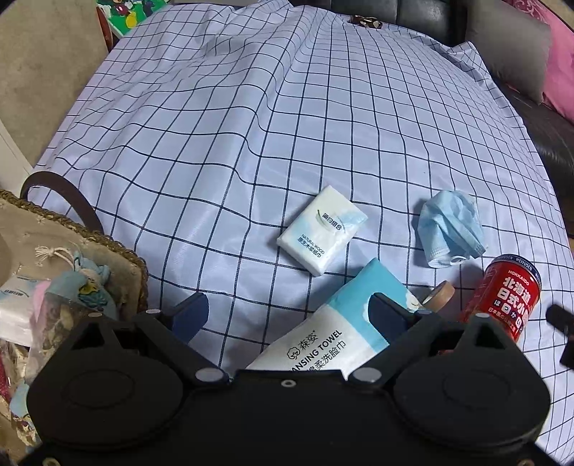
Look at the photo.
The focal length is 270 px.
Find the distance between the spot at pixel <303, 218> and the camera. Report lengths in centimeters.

About 24.0 cm from the camera.

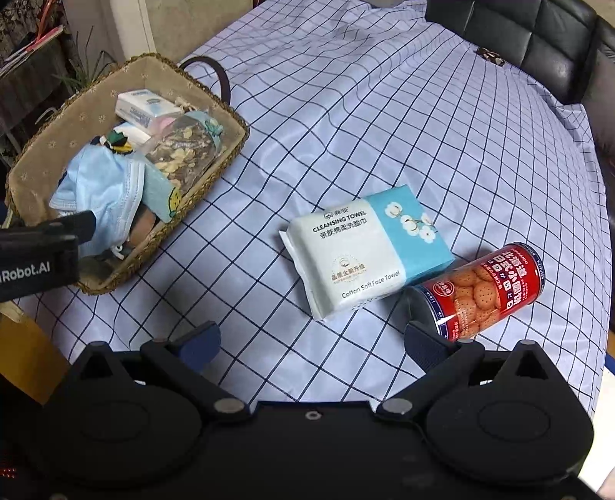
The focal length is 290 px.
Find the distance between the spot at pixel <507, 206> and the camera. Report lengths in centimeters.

About 33.5 cm from the camera.

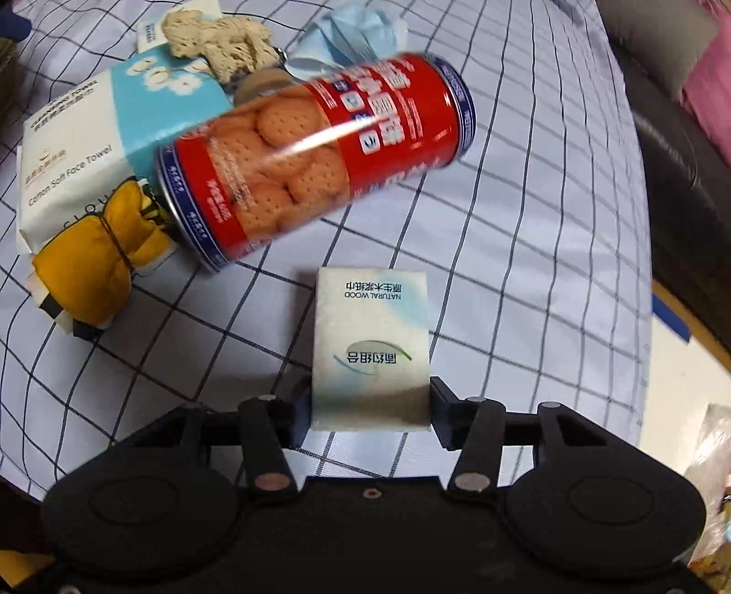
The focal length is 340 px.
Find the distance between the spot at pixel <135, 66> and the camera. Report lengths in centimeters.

About 13.1 cm from the camera.

